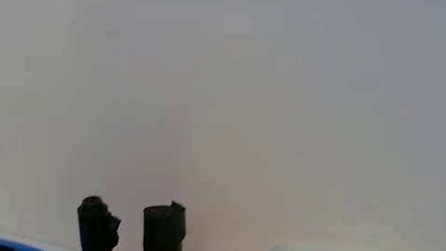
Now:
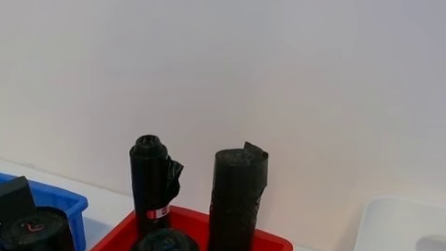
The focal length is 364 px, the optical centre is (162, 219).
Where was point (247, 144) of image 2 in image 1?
[173, 202]
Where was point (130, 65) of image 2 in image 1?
[85, 142]
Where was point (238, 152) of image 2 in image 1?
[162, 207]
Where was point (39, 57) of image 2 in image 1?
[11, 136]
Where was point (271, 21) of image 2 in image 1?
[189, 111]
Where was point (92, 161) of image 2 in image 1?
[54, 222]
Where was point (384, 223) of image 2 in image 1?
out of view
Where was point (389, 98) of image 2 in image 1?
[280, 167]
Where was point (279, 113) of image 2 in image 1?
[202, 179]
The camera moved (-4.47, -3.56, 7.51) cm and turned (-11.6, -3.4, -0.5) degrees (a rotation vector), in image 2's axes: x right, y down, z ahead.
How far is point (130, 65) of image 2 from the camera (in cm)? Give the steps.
Same point in image 1: (85, 142)
Lens distortion: small
With the camera's turn undone = (85, 142) rotated by (11.6, 3.4, 0.5) degrees = (104, 61)
Parallax in x = 104 - 130 = -26 px
Pixels from centre = 104 - 162 = -58 px
Depth = (focal length · move right - pixels from centre · move ahead) / parallax = (364 · (-4.47) - (-58) · 7.51) / (-26) = (-1627.08 - (-435.58)) / (-26) = -1191.5 / (-26) = 45.8 cm
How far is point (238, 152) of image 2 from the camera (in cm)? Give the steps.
Same point in image 1: (162, 207)
Lens distortion: small
With the camera's turn undone = (162, 207) rotated by (11.6, 3.4, 0.5) degrees = (184, 132)
Parallax in x = 184 - 238 = -54 px
Pixels from centre = 184 - 162 = 22 px
Depth = (focal length · move right - pixels from centre · move ahead) / parallax = (364 · (-4.47) - 22 · 7.51) / (-54) = (-1627.08 - 165.22) / (-54) = -1792.3 / (-54) = 33.2 cm
